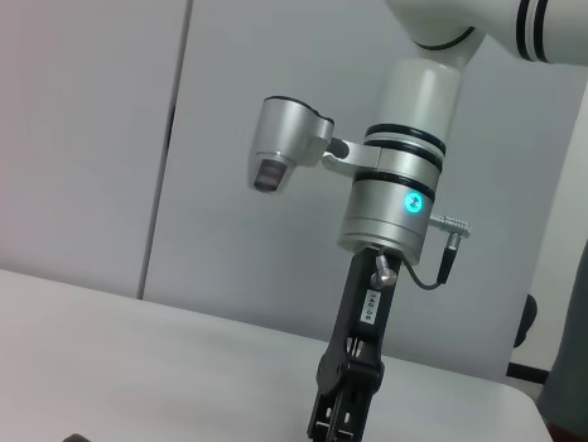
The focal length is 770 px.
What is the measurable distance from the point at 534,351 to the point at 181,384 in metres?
1.70

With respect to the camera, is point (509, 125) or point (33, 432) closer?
point (33, 432)

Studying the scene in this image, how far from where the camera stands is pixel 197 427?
0.56 meters

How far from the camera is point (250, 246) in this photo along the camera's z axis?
78.1cm

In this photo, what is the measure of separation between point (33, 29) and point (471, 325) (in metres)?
0.52

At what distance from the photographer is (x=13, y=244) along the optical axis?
803 mm

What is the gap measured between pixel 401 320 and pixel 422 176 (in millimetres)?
323

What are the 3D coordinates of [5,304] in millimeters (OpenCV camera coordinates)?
(-260, 76, 712)

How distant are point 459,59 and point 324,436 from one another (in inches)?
10.67

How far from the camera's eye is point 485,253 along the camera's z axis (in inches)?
30.07

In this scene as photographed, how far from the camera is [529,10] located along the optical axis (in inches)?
18.13

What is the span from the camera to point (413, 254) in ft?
1.59

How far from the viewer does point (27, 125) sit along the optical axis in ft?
2.55

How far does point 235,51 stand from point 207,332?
27.2 centimetres

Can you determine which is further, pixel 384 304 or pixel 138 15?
pixel 138 15

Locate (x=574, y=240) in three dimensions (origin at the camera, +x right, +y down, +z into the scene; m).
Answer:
(0.752, 0.053, 2.043)

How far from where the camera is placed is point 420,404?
66.9cm

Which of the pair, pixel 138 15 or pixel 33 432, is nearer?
pixel 33 432

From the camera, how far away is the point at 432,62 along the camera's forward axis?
1.700ft

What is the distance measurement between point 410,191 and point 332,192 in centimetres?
28.0

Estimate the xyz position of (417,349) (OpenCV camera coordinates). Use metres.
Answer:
(0.126, 0.132, 0.787)
